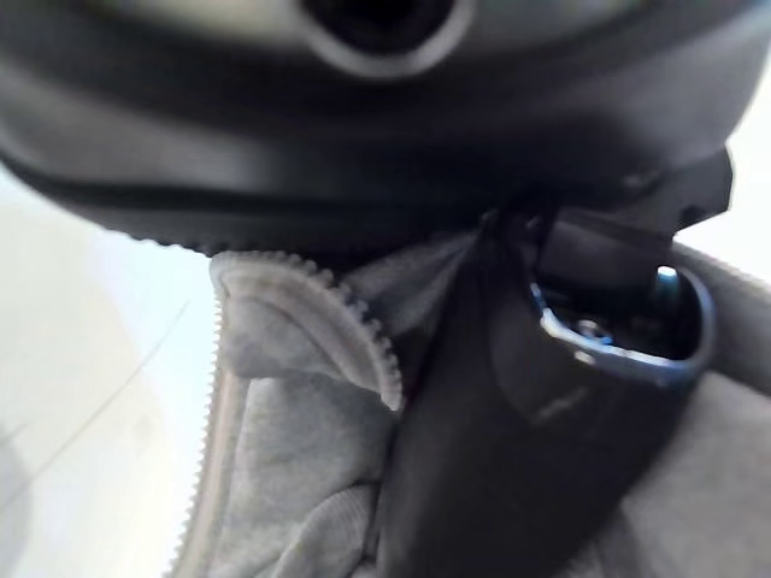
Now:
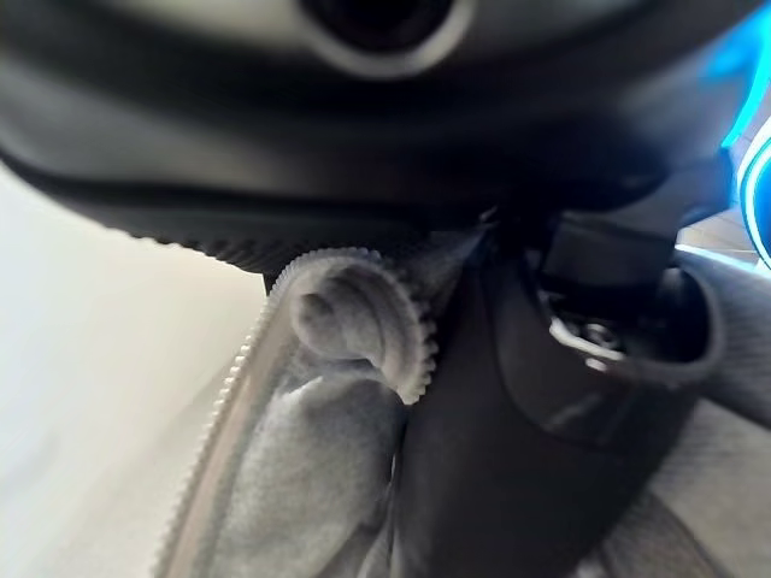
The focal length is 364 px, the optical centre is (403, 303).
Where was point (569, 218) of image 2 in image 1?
on the gripper
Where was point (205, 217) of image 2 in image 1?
on the gripper
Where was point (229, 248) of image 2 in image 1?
on the gripper
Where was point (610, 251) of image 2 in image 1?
on the gripper
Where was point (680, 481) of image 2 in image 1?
moved
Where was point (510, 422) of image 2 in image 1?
on the gripper
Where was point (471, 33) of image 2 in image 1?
on the gripper
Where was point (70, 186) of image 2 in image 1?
on the gripper
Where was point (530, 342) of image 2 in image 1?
on the gripper
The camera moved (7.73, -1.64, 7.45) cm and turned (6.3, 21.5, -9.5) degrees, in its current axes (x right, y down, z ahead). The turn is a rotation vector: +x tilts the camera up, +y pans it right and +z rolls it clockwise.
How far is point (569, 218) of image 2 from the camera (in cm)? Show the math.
Same point in image 1: it moves with the camera, so can't triangulate
Depth ≈ 6.2 cm
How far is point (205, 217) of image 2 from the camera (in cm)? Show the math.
Same point in image 1: it moves with the camera, so can't triangulate
Depth ≈ 6.5 cm
